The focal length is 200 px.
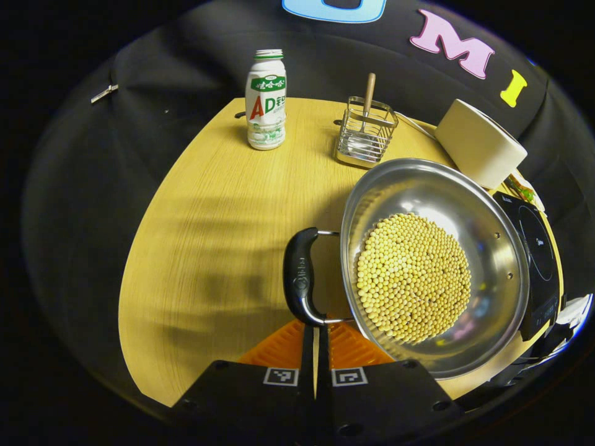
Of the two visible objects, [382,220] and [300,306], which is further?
[382,220]

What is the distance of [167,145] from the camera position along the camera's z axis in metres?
0.54

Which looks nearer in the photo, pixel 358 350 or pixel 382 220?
pixel 358 350

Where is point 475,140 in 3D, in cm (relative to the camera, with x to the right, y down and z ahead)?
(36.5, -20.5, 25.6)

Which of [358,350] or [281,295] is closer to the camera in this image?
[358,350]

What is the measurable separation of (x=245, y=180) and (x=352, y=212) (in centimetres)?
16.4

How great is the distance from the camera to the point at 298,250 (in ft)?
0.43

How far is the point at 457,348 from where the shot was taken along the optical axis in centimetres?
12.4

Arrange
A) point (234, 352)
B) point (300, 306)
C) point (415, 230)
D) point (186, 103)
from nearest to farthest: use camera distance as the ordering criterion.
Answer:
point (300, 306) → point (234, 352) → point (415, 230) → point (186, 103)

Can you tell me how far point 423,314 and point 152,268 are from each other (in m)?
0.32

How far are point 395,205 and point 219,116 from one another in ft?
1.39

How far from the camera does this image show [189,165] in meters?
0.27

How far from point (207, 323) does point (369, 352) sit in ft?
0.50

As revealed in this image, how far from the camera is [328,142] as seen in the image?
336mm

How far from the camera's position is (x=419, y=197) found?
23.9cm

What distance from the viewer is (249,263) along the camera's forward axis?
20.1cm

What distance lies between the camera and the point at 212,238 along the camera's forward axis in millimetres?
212

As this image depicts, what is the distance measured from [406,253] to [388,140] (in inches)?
7.35

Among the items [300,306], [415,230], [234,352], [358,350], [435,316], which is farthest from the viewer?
[415,230]

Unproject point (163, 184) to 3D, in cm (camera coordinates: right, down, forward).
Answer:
(-20.4, -6.5, 24.8)

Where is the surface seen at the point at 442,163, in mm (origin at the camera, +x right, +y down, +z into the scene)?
(326, -161, 350)

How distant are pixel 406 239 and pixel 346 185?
0.12 m

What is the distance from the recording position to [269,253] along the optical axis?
0.688 feet
